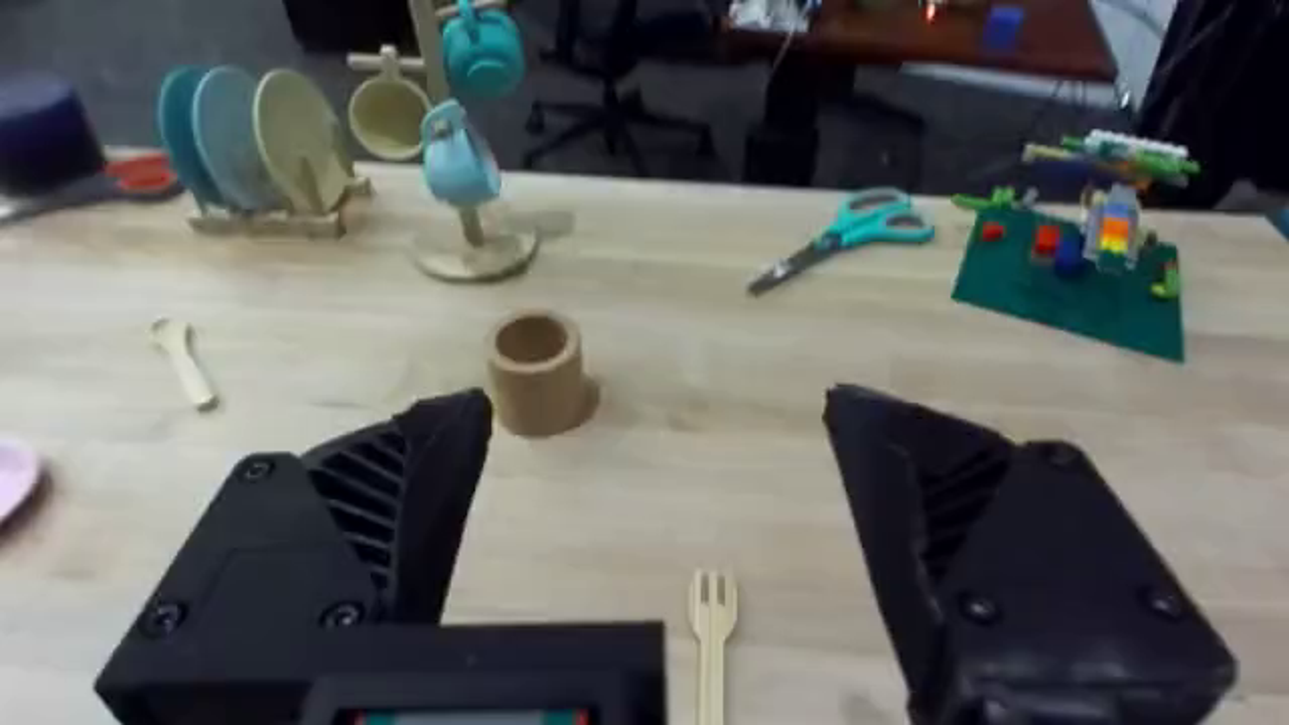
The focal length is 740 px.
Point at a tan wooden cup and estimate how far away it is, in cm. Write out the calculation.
Position in the image: (536, 375)
Edges: (520, 314), (557, 433)
Span in the image = √((557 - 520)² + (433 - 314)²) = 125 px
Actual span ≈ 7.8 cm
Depth = focal length × actual span / span in the image = 740 × 7.8 / 125 = 46.2 cm
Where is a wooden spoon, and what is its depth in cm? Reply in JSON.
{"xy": [182, 359], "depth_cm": 50.7}
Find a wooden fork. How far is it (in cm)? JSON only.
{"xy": [709, 615], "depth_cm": 37.6}
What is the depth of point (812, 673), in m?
0.36
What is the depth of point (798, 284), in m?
0.58
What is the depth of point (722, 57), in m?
3.15
